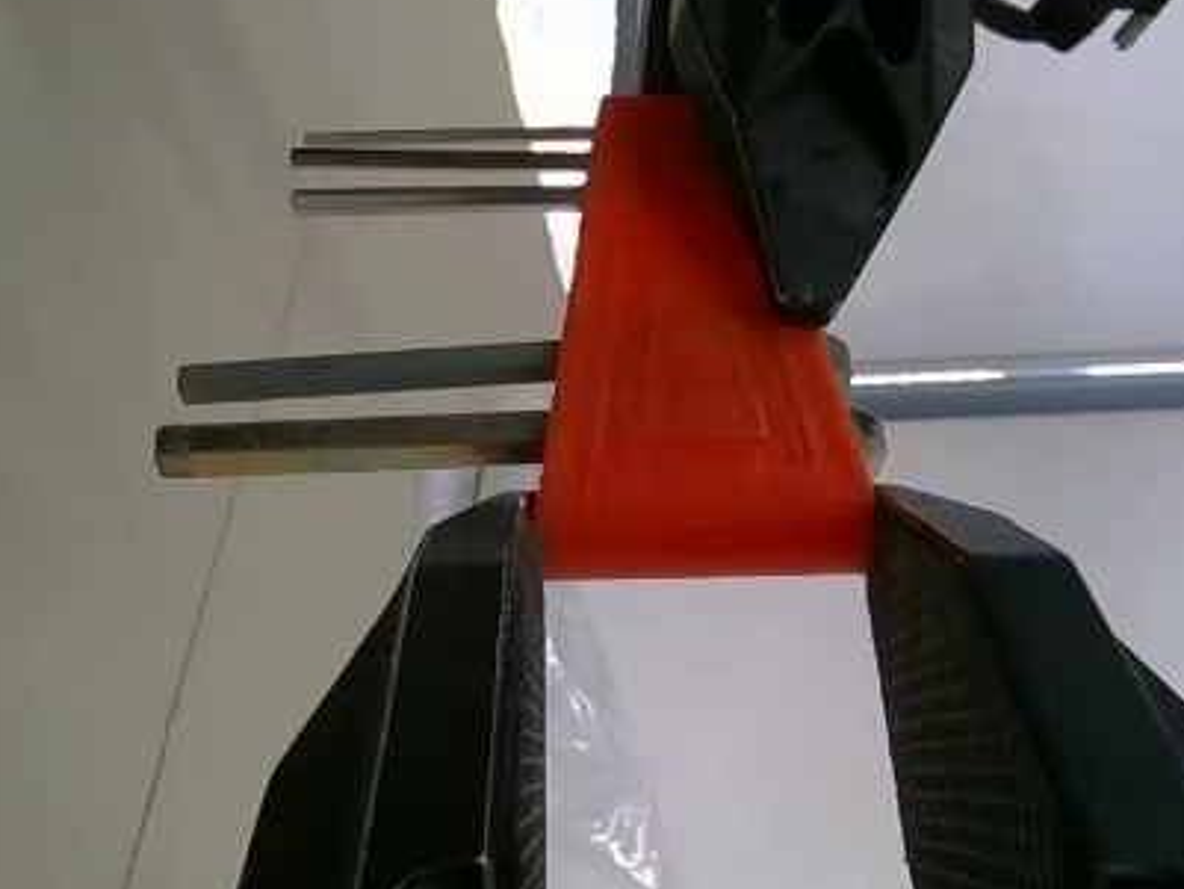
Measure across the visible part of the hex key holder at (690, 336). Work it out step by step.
Physical size ≈ 2.5 cm
Edge pixels: (562, 336), (825, 336)
Size in the image = 825 - 562 = 263 px
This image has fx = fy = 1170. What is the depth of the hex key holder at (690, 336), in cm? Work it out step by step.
Distance = focal length × physical size / size in the image = 1170 × 2.5 / 263 = 11.1 cm
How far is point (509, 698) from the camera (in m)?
0.070
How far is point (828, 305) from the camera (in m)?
0.110
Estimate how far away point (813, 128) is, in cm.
10.6
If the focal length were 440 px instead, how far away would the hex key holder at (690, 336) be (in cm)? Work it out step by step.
Distance = focal length × physical size / size in the image = 440 × 2.5 / 263 = 4.2 cm
